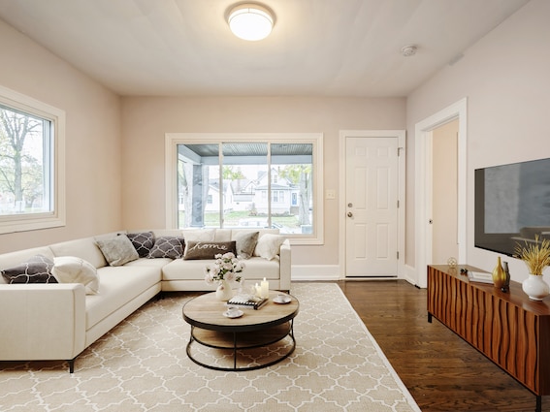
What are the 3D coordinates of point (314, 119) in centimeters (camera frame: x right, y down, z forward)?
(61, -133, 475)

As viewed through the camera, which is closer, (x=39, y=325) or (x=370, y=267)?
(x=39, y=325)

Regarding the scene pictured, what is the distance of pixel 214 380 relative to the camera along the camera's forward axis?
2071mm

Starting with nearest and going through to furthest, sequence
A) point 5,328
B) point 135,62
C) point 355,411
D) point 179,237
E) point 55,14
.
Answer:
point 355,411, point 5,328, point 55,14, point 135,62, point 179,237

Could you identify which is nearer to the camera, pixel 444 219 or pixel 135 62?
pixel 135 62

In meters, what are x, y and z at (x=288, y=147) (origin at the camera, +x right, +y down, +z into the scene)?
(0.21, -0.91, 4.82)

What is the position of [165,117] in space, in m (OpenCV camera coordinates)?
(-1.67, -1.35, 4.75)

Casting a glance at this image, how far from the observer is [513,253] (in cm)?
238

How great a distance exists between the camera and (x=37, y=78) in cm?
313

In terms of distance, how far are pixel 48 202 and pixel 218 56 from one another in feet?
8.01

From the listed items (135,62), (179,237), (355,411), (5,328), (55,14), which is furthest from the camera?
(179,237)

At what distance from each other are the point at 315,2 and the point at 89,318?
117 inches

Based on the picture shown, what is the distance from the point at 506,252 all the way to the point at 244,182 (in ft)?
11.3

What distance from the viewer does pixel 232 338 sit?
2.38 meters

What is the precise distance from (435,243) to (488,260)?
5.17 ft

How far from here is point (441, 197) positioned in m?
4.43

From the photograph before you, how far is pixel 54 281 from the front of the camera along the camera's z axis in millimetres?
2432

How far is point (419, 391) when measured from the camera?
1951 millimetres

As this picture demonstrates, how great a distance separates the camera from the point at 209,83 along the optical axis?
4.18 m

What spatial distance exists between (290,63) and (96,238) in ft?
10.0

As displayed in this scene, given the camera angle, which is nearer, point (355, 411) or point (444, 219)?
point (355, 411)

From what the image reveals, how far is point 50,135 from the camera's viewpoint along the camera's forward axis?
342cm

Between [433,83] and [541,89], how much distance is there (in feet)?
5.67
